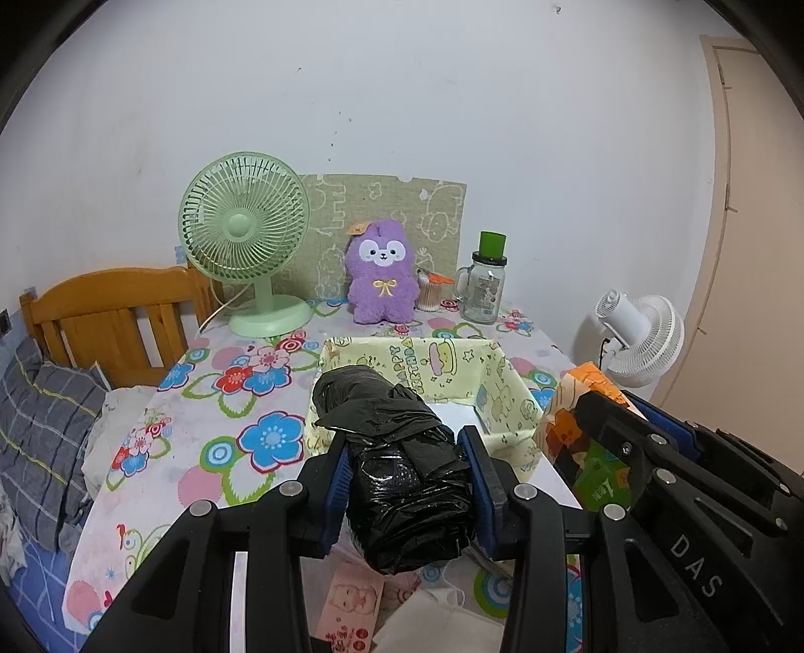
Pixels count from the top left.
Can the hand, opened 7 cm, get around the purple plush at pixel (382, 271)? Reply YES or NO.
NO.
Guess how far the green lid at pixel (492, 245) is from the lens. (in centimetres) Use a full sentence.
Seen from the camera, the green lid at pixel (492, 245) lies at a depth of 55.6 cm.
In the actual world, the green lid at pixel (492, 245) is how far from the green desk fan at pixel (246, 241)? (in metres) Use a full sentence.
A string stretched from the green lid at pixel (492, 245) to the green desk fan at pixel (246, 241) would measure 0.436 m.
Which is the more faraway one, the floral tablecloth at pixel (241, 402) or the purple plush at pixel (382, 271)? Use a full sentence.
Between the purple plush at pixel (382, 271) and the floral tablecloth at pixel (241, 402), the one that lies farther from the camera is the purple plush.
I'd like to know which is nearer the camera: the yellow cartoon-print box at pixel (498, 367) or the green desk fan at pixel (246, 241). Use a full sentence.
Between the yellow cartoon-print box at pixel (498, 367) and the green desk fan at pixel (246, 241), the one that comes first in depth is the yellow cartoon-print box.
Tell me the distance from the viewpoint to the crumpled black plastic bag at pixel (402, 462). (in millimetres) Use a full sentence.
The crumpled black plastic bag at pixel (402, 462) is at a depth of 93 mm.
